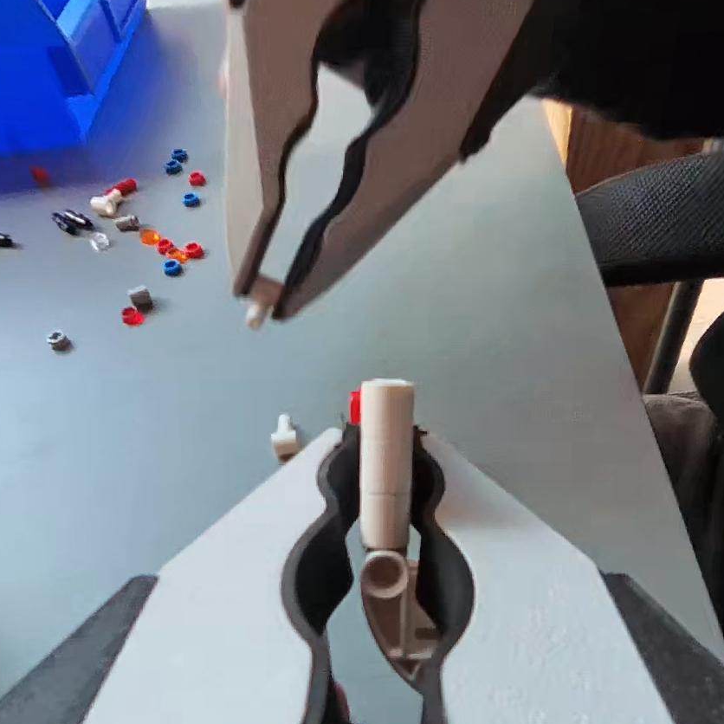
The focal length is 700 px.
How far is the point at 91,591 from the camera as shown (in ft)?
0.673

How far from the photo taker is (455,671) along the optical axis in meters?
0.075

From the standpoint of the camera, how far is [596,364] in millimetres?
249

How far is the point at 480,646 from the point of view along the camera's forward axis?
0.078 m

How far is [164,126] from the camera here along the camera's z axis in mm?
424

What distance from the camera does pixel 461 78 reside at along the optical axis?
197mm

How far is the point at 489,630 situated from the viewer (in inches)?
3.20
